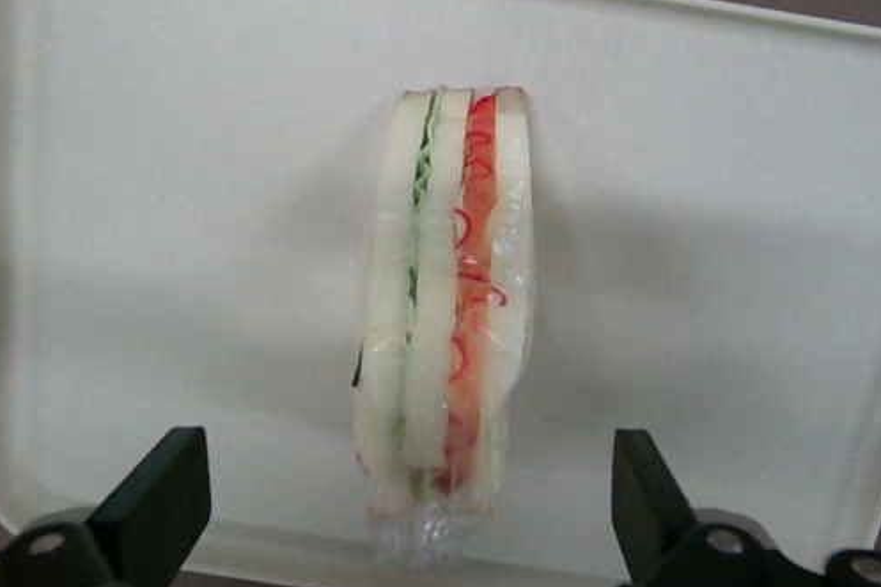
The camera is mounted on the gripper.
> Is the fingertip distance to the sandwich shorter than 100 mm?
Yes
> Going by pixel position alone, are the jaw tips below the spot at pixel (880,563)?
No.
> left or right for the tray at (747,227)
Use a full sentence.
To line up with the tray, the gripper must shift right.
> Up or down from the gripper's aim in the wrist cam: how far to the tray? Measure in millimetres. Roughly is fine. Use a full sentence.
To bring the jaws onto the tray vertically in the wrist view, the gripper should travel 30 mm up.
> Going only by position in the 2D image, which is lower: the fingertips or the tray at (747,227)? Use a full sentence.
The fingertips are lower in the 2D image.
